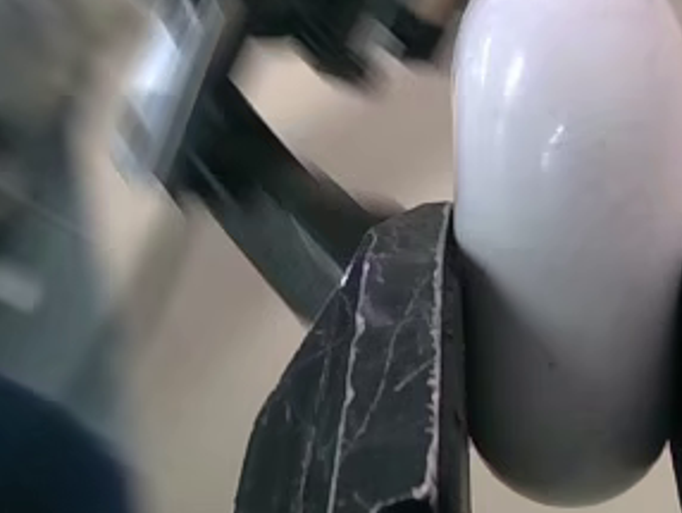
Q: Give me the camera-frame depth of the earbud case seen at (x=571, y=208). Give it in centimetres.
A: roughly 7.3 cm
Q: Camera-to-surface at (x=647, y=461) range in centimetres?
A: roughly 8.2 cm
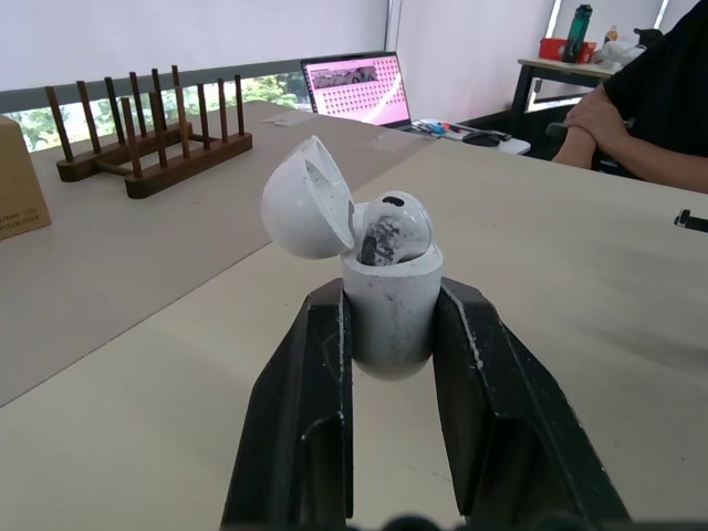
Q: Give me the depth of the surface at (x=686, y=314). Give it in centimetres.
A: roughly 31.2 cm
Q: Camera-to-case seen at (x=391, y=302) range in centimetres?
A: roughly 8.1 cm
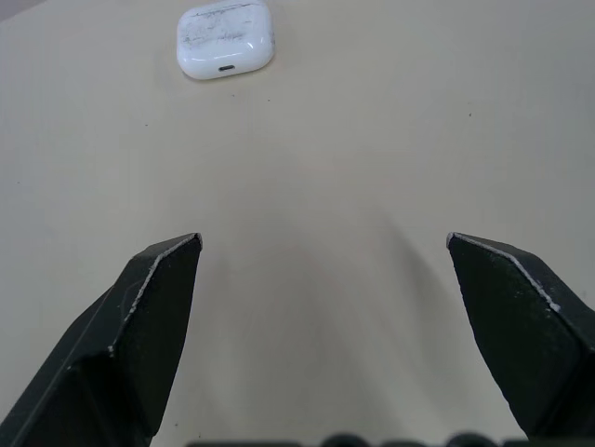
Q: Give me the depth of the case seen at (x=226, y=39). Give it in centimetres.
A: roughly 18.0 cm
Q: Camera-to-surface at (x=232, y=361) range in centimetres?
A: roughly 11.5 cm
